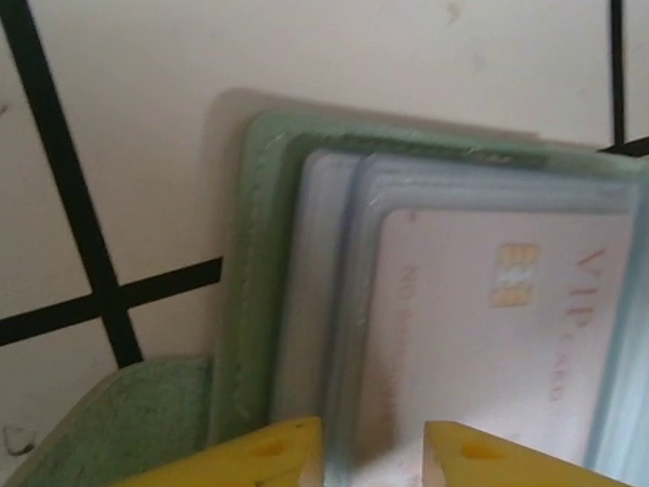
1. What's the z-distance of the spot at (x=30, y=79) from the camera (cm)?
About 8.0 cm
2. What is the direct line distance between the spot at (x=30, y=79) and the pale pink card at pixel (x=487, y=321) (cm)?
About 8.0 cm
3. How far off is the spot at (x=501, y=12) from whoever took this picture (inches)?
About 3.9 in
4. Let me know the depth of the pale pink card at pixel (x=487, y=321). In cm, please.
About 10.2 cm
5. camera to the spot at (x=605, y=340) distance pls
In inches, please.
About 4.6 in
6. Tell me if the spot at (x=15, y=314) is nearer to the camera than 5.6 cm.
Nope
